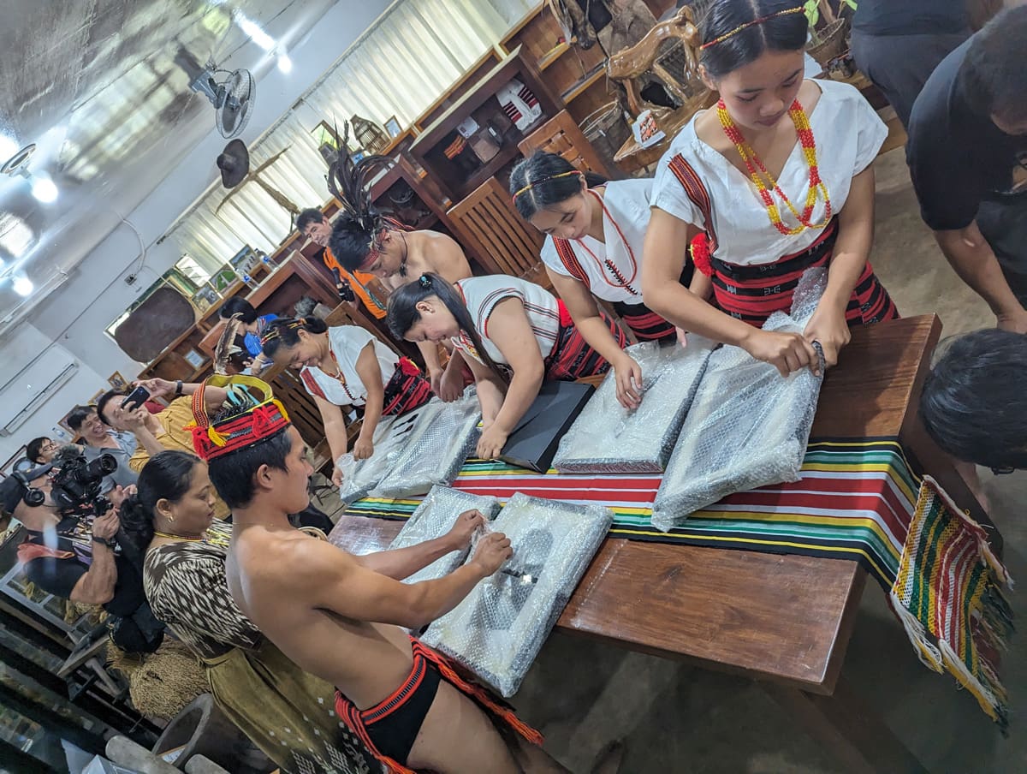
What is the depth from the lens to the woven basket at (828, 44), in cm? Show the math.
Edges: (808, 55), (846, 23)
Physical span across the view ≈ 17.7 cm
Span in the image = √((846 - 808)² + (55 - 23)²) = 50 px
Focal length ≈ 580 px
Distance = focal length · physical span / span in the image = 580 · 17.7 / 50 = 205.3 cm
